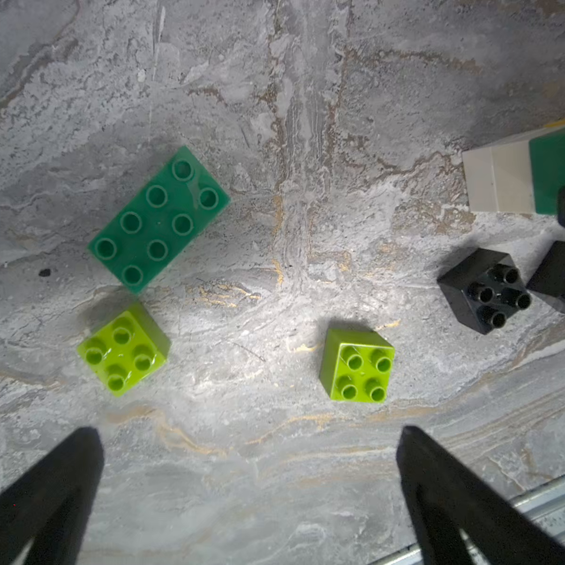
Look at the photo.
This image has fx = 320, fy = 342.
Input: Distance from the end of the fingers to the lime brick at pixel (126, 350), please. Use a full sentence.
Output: From the end effector fingertips to the lime brick at pixel (126, 350) it is 3.4 in.
